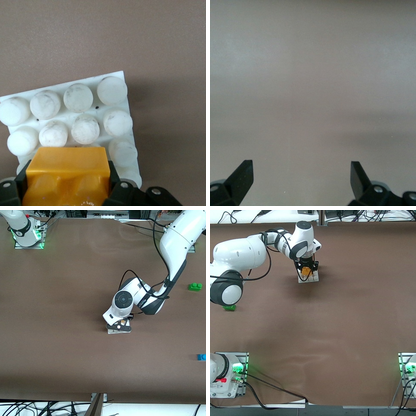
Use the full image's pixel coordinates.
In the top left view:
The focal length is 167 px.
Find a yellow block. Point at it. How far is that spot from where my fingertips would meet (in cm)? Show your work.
Where the fingertips would meet: pixel (70, 167), depth: about 16.4 cm
Yellow block: pixel (67, 174), depth: about 12.1 cm
Ahead = object depth - fingertip depth = 12.1 - 16.4 = -4.3 cm
Right of the fingertips: about 0.0 cm
Down from the fingertips: about -1.1 cm
Total distance = sqrt(ahead^2 + right^2 + down^2) = sqrt((-4.3)^2 + 0.0^2 + (-1.1)^2) = 4.4 cm
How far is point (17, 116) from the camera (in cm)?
15.8
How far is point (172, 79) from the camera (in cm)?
17.0
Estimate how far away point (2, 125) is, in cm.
18.3
